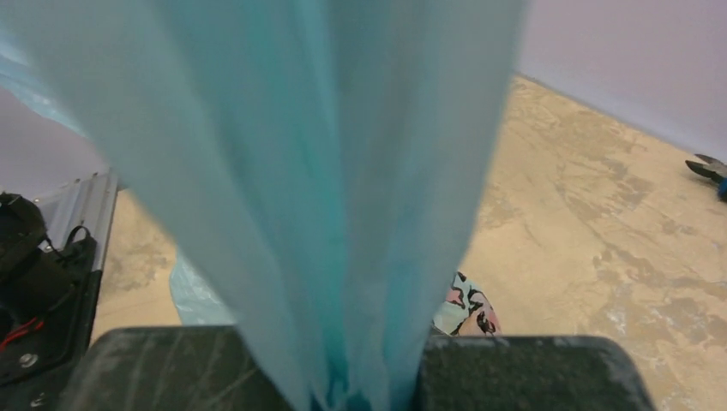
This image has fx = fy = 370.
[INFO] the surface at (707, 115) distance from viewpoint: 17.2 inches
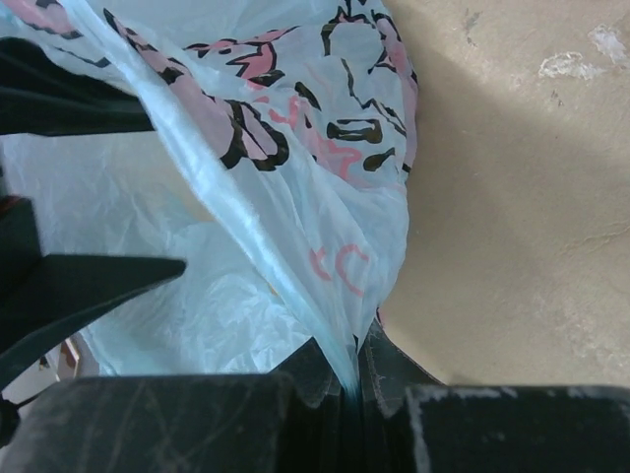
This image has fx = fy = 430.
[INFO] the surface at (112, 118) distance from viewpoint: 7.8 inches
